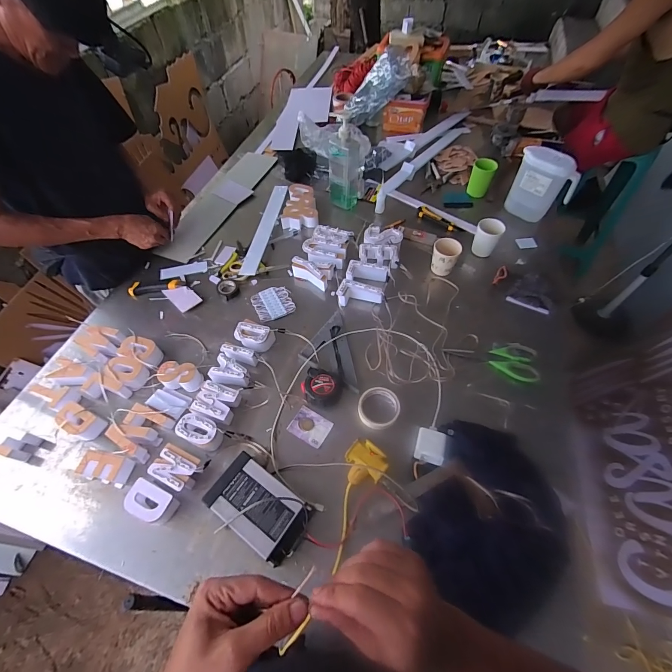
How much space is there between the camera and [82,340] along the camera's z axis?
0.84 m

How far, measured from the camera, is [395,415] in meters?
0.73

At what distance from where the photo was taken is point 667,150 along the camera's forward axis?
1.66 metres

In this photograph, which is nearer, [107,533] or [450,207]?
[107,533]

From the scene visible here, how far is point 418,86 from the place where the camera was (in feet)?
4.56

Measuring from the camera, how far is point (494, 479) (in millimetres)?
625

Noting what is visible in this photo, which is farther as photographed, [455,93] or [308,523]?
[455,93]

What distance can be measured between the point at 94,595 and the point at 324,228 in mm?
1534

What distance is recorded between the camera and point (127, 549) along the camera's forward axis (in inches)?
24.58

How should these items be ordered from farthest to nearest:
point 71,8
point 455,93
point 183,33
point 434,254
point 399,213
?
point 183,33, point 455,93, point 399,213, point 434,254, point 71,8

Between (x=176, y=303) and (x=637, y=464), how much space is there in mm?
1575

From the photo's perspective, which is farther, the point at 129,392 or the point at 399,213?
the point at 399,213

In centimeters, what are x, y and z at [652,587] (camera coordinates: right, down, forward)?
(101.7, 80.6, 108.7)

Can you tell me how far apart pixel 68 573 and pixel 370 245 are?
1604mm

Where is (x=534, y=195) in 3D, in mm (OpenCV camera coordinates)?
(634, -449, 1084)

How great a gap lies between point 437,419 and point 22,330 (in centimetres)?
159.5

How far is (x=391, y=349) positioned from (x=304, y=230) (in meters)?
0.53

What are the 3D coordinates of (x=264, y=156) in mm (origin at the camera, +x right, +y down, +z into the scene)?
(-279, -700, 1324)

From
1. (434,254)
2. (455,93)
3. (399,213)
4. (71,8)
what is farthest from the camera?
(455,93)

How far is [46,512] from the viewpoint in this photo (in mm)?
657

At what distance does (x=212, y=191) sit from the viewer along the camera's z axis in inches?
49.29

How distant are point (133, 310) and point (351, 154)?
0.79 m

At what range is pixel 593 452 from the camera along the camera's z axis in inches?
51.78
